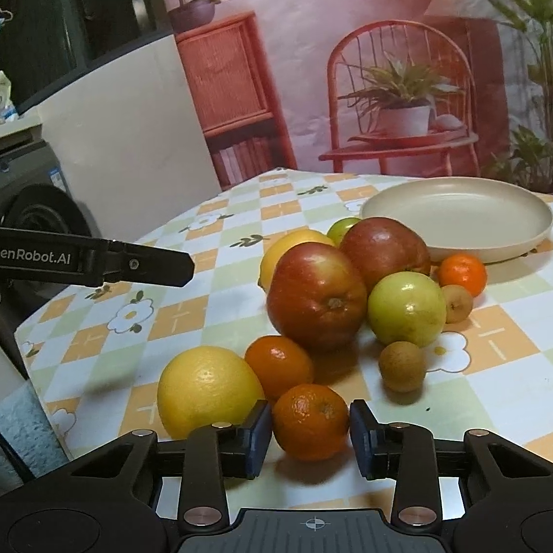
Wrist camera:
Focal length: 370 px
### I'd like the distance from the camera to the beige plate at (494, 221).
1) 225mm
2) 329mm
2)

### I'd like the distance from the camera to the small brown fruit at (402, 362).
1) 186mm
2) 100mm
1)

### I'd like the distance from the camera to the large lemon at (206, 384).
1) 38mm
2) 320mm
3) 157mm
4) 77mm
3)

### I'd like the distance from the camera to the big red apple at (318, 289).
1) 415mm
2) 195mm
2)

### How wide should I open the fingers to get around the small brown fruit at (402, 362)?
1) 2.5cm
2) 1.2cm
1)

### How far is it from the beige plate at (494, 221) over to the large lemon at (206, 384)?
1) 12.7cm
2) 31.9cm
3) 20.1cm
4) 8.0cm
2)

